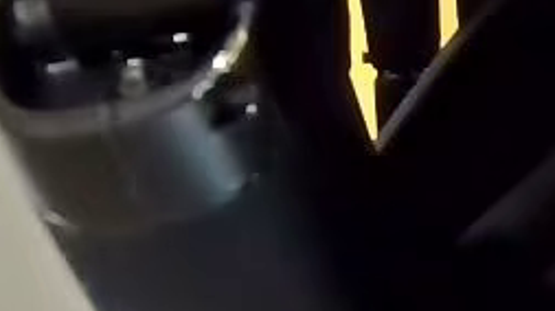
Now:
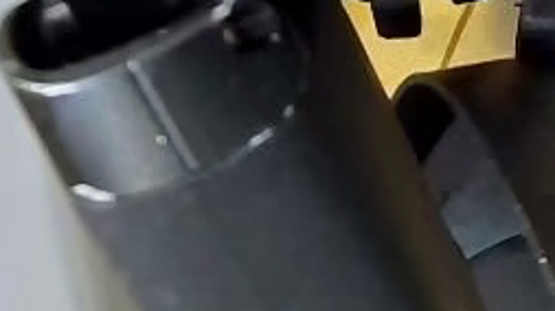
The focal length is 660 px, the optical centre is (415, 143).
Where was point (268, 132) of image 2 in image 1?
moved
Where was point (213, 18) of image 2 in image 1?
moved
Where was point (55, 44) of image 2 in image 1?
on the gripper
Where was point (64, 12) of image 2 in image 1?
on the gripper
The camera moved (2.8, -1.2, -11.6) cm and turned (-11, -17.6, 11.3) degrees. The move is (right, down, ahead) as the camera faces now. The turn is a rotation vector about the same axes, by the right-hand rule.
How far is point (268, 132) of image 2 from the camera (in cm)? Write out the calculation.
Match in image 1: it moved, so can't triangulate
Depth ≈ 5.4 cm
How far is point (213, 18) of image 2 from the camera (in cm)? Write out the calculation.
Match in image 1: it moved, so can't triangulate
Depth ≈ 5.1 cm
